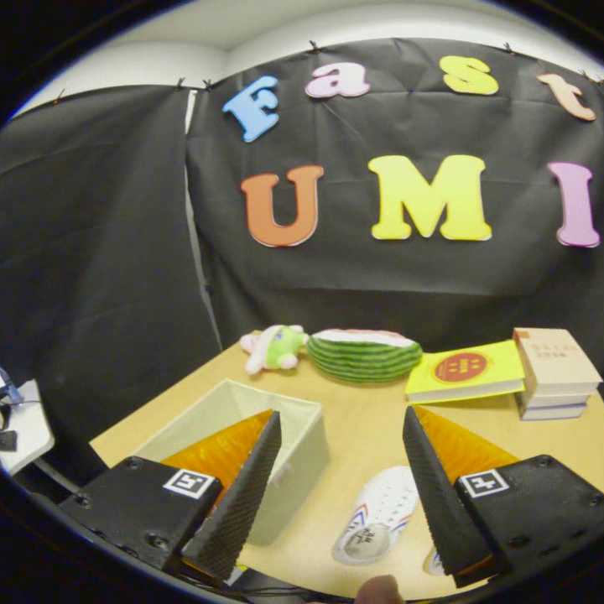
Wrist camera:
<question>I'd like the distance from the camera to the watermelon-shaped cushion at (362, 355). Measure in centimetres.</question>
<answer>61.0cm.</answer>
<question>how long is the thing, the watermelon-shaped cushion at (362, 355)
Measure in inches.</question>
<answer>11.1in.</answer>
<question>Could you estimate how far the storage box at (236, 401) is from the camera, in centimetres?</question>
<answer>43.0cm.</answer>
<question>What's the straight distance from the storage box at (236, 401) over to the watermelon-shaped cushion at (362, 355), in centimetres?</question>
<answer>30.5cm.</answer>
